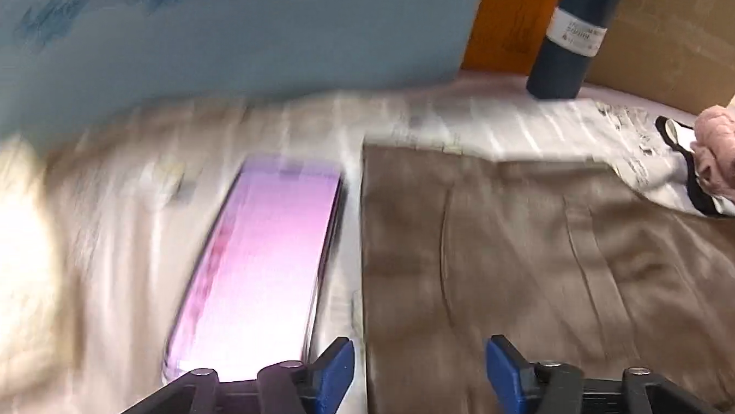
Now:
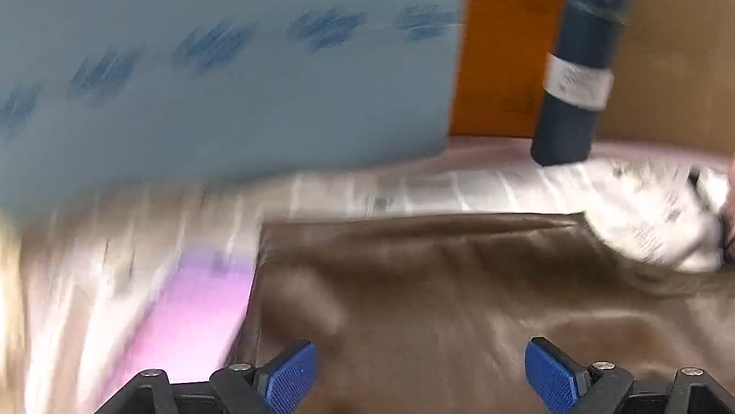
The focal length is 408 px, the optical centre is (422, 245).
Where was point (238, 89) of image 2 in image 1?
[294, 9]
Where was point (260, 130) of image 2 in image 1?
[307, 49]
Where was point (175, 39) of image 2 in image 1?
out of view
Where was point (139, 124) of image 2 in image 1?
[192, 36]
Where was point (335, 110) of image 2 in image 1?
[374, 36]
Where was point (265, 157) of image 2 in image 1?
[307, 75]
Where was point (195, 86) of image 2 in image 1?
[254, 3]
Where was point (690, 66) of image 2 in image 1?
[663, 29]
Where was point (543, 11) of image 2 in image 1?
out of view
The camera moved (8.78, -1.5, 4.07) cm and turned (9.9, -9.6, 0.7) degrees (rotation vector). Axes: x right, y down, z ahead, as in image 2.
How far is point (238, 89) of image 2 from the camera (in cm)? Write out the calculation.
Same point in image 1: (294, 9)
Lens distortion: too large to triangulate
Depth: about 27.4 cm
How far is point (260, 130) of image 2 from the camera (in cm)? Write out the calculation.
Same point in image 1: (307, 49)
Lens distortion: too large to triangulate
Depth: about 30.6 cm
